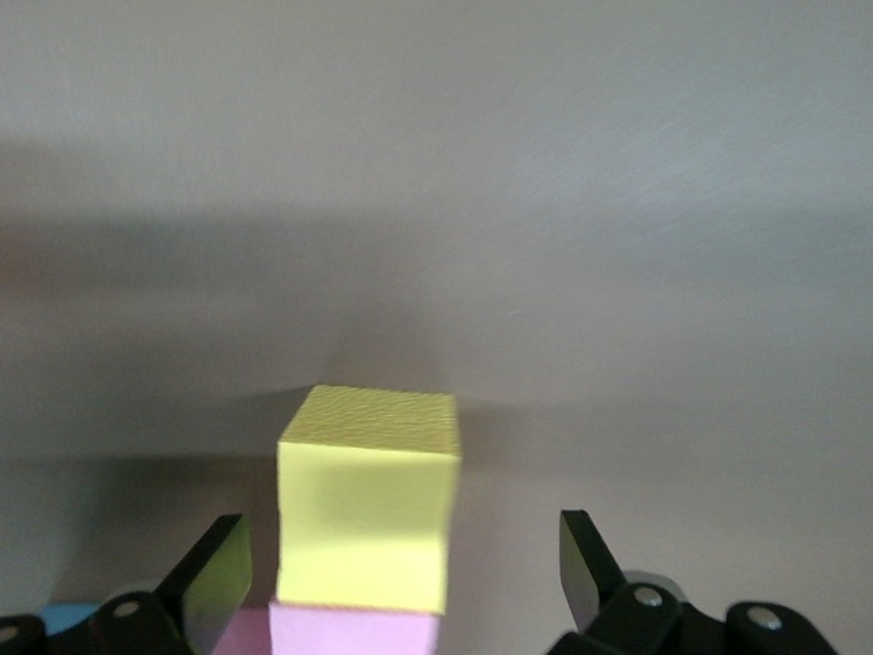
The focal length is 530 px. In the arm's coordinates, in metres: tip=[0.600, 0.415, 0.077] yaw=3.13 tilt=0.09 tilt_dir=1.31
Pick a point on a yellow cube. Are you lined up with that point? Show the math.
Yellow cube: pixel (367, 497)
Going straight down, the gripper lands at: (408, 494)
Error right in the picture ≈ -0.014 m
Error up in the picture ≈ 0.000 m
Picture right, in the arm's axes = (cos(yaw), sin(yaw)) = (cos(3.13), sin(3.13)) = (-1.000, 0.012)
Picture up, in the arm's axes = (-sin(yaw), cos(yaw)) = (-0.012, -1.000)
Move = error right · picture right + error up · picture up = -0.014 · (-1.000, 0.012) + 0.000 · (-0.012, -1.000) = (0.014, 0.000) m
Target = tip + move = (0.600, 0.415) + (0.014, 0.000) = (0.614, 0.415) m
Length of the move = √(0.014² + 0.000²) = 0.014 m
Lined up (within 0.02 m)? 0.014 < 0.02, so yes
